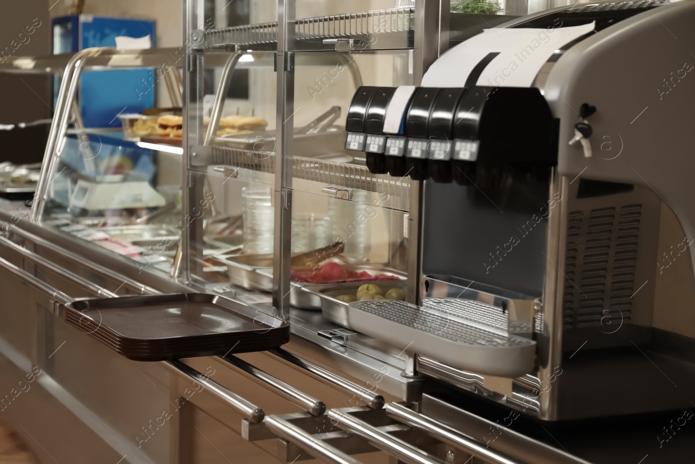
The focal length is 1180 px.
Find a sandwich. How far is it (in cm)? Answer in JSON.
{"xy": [240, 125], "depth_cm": 415.9}
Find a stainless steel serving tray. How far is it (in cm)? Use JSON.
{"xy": [341, 307], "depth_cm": 353.8}
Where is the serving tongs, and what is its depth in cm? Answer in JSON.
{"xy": [318, 121], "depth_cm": 377.1}
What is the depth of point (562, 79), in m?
2.698
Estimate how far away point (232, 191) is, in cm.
415.5
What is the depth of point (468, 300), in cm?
300.3
